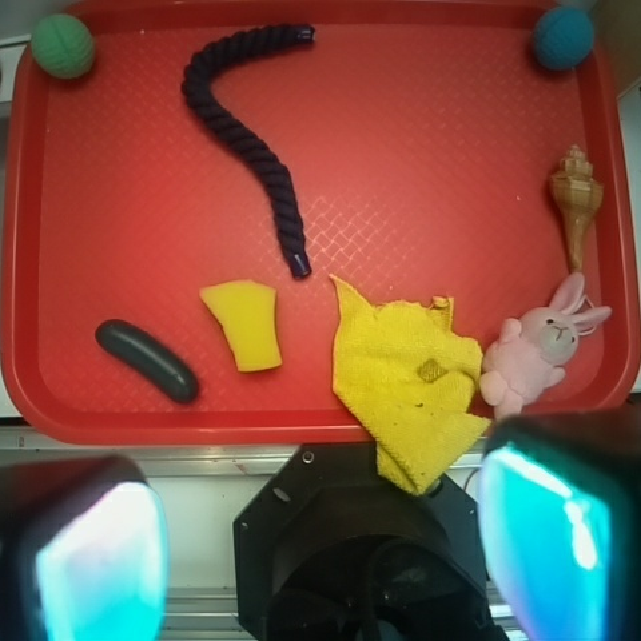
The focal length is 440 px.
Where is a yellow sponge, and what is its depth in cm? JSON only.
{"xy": [243, 325], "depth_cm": 25.6}
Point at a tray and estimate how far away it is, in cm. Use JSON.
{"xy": [454, 160], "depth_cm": 28.7}
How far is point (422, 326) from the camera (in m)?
0.262
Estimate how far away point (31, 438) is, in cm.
27.6
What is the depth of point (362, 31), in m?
0.294
